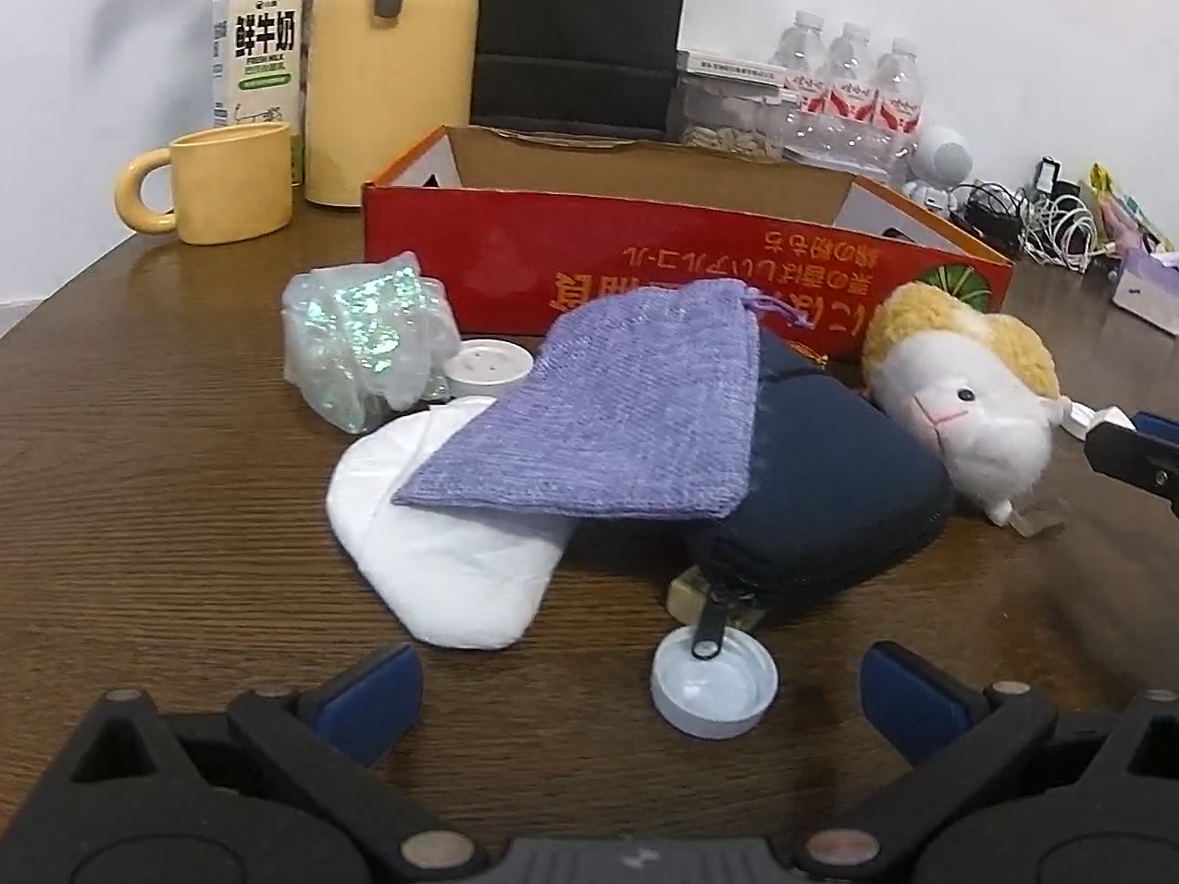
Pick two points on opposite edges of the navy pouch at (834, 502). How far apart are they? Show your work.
Actual size ≈ 5.0 cm
Opposite edges: (752, 470), (933, 541)
Size in the image = √((933 − 752)² + (541 − 470)²) = 194 px
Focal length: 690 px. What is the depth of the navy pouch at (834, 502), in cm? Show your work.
Distance = focal length × actual size / size in the image = 690 × 5.0 / 194 = 17.8 cm
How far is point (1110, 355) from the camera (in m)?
0.478
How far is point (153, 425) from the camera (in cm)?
22.4
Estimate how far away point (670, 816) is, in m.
0.137
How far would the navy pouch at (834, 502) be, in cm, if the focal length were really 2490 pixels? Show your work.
Distance = focal length × actual size / size in the image = 2490 × 5.0 / 194 = 64.2 cm
